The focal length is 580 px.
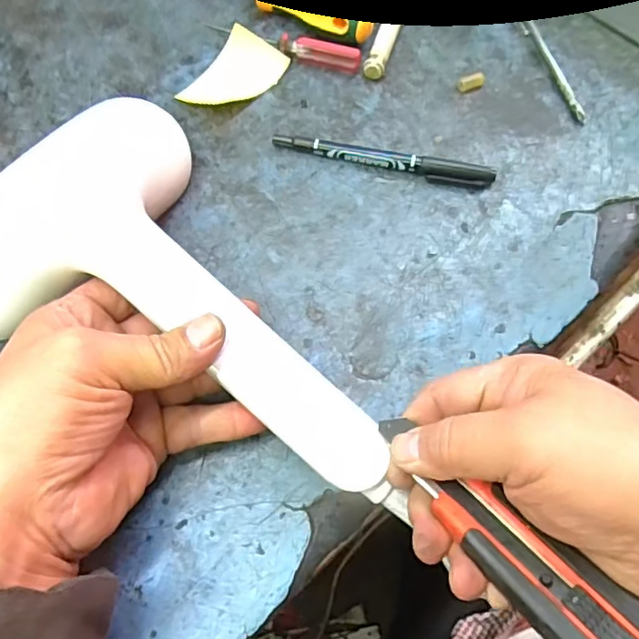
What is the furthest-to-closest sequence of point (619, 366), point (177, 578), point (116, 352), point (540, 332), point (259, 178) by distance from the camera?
1. point (619, 366)
2. point (259, 178)
3. point (540, 332)
4. point (177, 578)
5. point (116, 352)

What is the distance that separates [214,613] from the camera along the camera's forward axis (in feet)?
0.839

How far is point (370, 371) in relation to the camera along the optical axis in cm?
30.6

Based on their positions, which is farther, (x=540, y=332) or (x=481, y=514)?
(x=540, y=332)

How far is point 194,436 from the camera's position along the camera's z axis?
0.271 m

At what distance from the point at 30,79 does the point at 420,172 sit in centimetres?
27.2

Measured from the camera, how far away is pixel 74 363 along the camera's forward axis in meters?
0.215

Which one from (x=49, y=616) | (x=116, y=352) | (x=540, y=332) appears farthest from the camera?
(x=540, y=332)

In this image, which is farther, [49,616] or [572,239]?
[572,239]

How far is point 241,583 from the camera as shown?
0.858 feet

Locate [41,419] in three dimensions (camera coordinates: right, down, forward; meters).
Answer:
(-0.101, 0.036, 0.209)

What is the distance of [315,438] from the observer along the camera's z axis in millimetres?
268

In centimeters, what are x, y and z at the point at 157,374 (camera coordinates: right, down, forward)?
(-6.7, 2.3, 23.8)

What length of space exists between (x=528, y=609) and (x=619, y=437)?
75 millimetres

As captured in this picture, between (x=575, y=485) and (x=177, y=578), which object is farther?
(x=177, y=578)

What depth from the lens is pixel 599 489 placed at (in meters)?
0.200

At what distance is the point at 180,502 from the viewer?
27.8 centimetres

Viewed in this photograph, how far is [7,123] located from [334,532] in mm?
328

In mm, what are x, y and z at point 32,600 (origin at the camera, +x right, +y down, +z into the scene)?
(-94, 92, 189)

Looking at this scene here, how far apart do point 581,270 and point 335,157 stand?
16.0 centimetres

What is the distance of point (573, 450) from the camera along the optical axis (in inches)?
8.03

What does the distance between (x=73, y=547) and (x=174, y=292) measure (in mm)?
113

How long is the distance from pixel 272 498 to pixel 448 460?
9.1 cm
